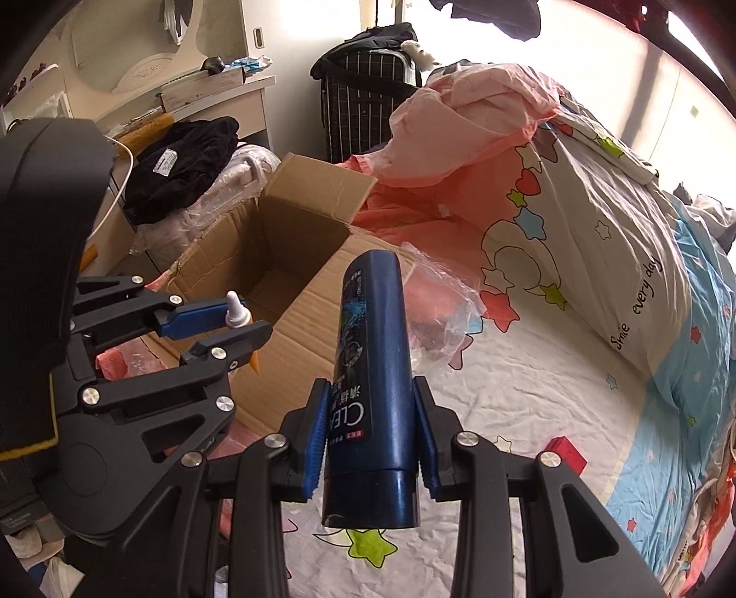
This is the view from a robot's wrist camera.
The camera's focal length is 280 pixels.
Q1. From the camera, how far is pixel x=216, y=264?
1: 35.3 cm
2: 56.3 cm
A1. 1

Q2. Please tell me the depth of pixel x=396, y=84 as seen from the camera.
1: 100.3 cm
2: 25.3 cm
3: 40.0 cm
4: 63.3 cm
A2. 4

Q3. Camera distance of pixel x=325, y=420?
1: 9.8 cm
2: 5.3 cm
3: 2.9 cm
A3. 1

Q4. Could you check which is nearer to the camera, pixel x=221, y=234 or pixel x=417, y=542?
1: pixel x=221, y=234
2: pixel x=417, y=542
A4. 2

Q5. What depth would a depth sensor at the camera report for pixel x=232, y=175?
1: 97.3 cm
2: 48.1 cm
3: 68.4 cm
A5. 2

Q6. Along the viewing direction, how far away is pixel x=452, y=538?
1: 41.4 cm
2: 26.5 cm
A6. 2

Q7. Estimate how far pixel x=417, y=542 lies from pixel x=452, y=538 in the physical scene.
1: 3.3 cm
2: 6.5 cm
3: 4.6 cm
A7. 3

